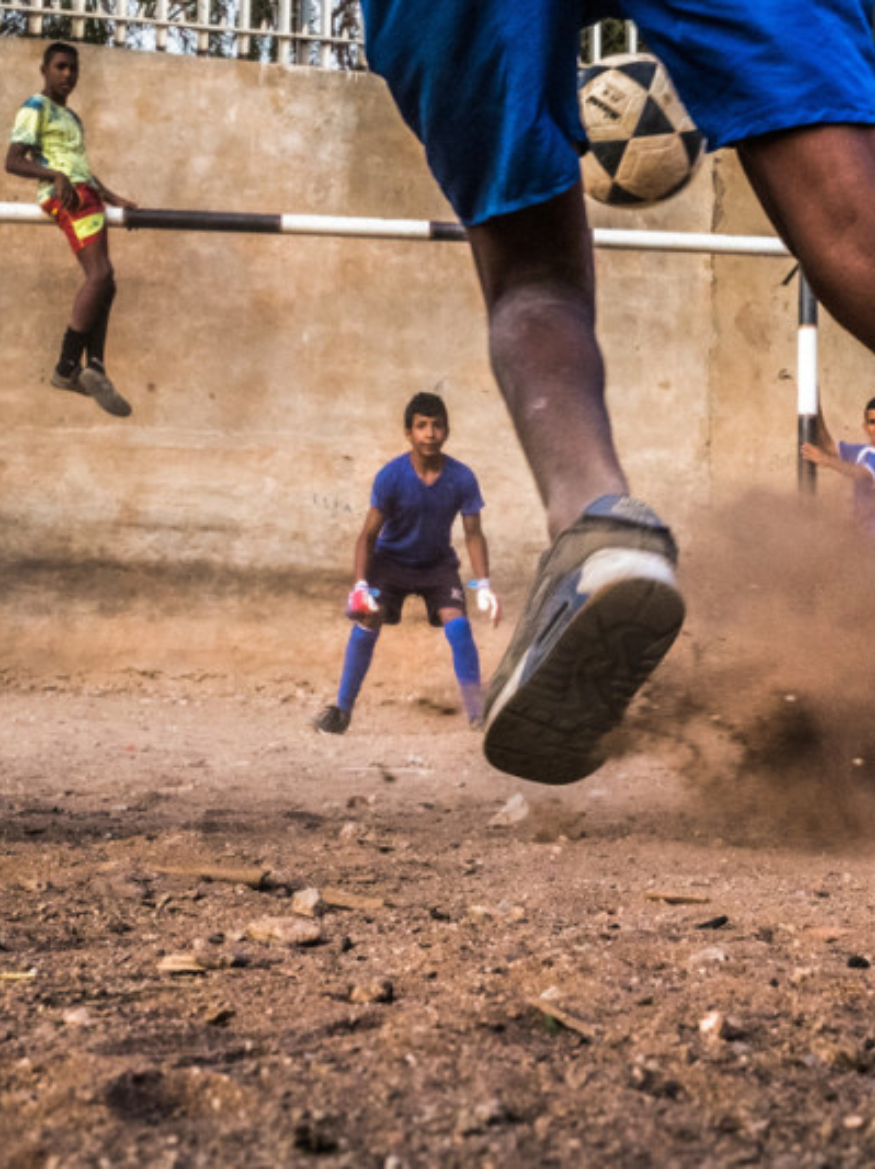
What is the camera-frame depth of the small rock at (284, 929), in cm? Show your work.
Edge pixels: (246, 931), (322, 931)
True span across the line of sight ≈ 8.1 cm
Apparent span = 322 - 246 = 76 px
Focal length ≈ 1420 px
Depth = focal length · true span / apparent span = 1420 · 8.1 / 76 = 151.3 cm
